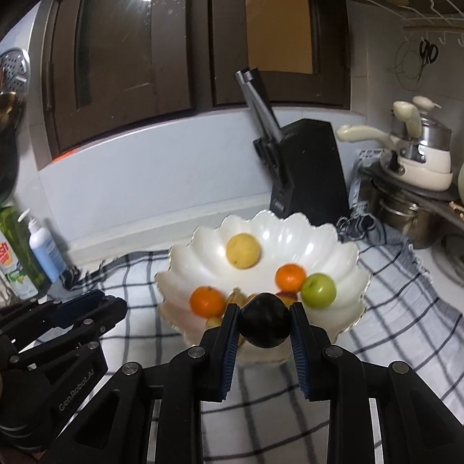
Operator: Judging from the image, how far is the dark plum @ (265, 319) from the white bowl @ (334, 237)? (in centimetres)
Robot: 27.6 centimetres
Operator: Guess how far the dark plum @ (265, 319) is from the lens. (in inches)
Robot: 4.2 inches
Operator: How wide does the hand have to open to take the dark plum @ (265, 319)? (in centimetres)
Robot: 2.8 centimetres
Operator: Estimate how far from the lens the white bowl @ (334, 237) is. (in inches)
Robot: 13.9 inches
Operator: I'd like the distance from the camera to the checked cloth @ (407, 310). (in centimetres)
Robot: 28.9 centimetres
